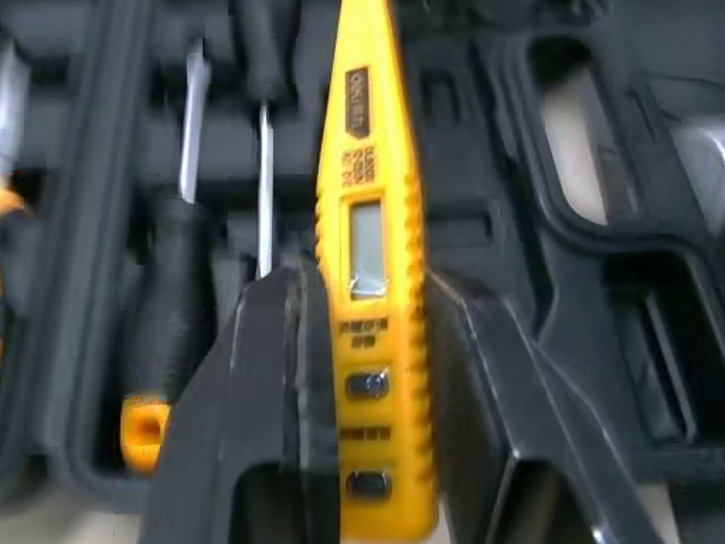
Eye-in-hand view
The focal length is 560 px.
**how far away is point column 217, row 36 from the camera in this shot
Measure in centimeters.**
roughly 21.1 cm

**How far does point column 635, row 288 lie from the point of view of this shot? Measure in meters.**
roughly 0.181 m

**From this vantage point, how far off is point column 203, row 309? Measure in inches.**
roughly 6.1 in

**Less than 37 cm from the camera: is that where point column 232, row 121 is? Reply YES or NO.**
YES

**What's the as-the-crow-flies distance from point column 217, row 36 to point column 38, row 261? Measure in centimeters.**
roughly 10.9 cm

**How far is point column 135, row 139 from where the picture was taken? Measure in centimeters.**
roughly 18.0 cm

